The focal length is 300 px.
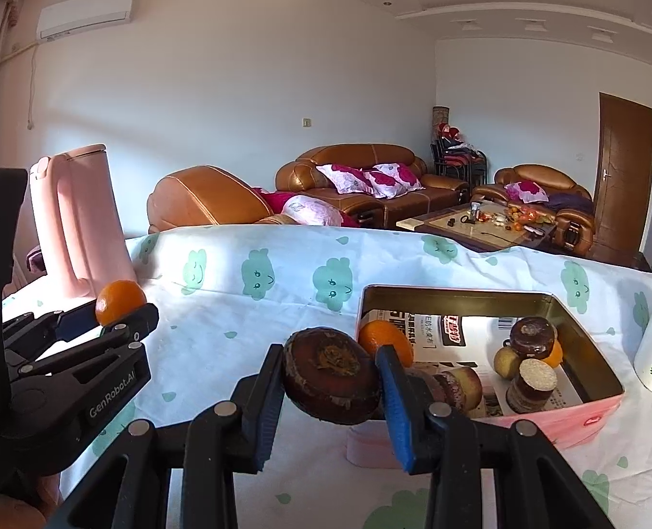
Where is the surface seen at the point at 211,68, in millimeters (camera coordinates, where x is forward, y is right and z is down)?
(1948, -960, -1655)

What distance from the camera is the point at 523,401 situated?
160 mm

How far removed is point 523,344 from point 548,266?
0.15m

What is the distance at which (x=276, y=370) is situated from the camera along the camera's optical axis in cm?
9.7

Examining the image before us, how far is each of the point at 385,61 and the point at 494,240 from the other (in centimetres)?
302.5

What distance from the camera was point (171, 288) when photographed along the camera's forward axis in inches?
14.28

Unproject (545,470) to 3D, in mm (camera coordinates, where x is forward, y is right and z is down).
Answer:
(44, 54, 50)

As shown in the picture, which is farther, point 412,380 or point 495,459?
point 412,380

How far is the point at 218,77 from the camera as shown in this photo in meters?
2.02

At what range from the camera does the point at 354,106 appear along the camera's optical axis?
10.055ft

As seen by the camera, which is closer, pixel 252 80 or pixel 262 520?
pixel 262 520

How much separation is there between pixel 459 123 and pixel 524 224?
2.98 meters

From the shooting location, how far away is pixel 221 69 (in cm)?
200.5

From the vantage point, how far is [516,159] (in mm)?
3389

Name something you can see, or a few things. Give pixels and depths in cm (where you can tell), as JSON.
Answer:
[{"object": "dark brown fruit", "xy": [332, 381], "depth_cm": 9.5}, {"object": "tin", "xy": [589, 345]}]

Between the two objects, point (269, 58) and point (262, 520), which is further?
point (269, 58)

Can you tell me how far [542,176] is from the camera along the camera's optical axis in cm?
291.1

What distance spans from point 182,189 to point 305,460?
4.410ft
